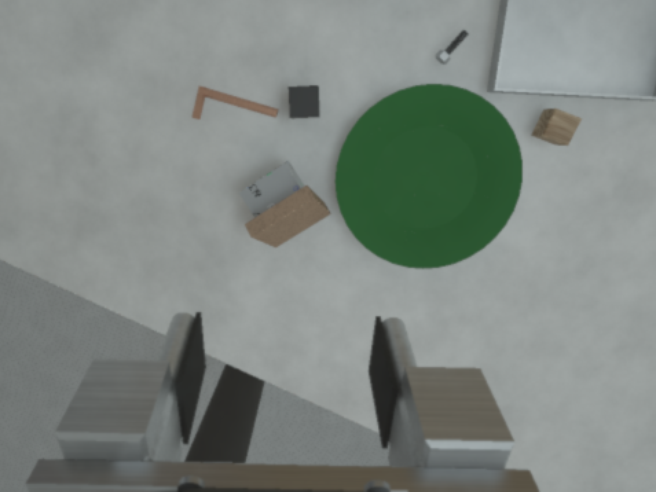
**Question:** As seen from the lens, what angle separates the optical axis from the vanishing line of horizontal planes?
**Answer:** 76 degrees

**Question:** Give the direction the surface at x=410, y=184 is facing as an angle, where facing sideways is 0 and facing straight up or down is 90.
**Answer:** 90 degrees

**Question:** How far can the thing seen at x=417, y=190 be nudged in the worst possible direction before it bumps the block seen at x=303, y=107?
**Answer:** 34 millimetres

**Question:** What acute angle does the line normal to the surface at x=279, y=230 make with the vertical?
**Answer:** 64 degrees

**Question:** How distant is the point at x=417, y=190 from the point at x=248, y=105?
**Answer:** 203 millimetres

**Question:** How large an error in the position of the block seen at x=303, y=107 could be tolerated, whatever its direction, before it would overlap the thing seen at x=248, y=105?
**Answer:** 14 millimetres

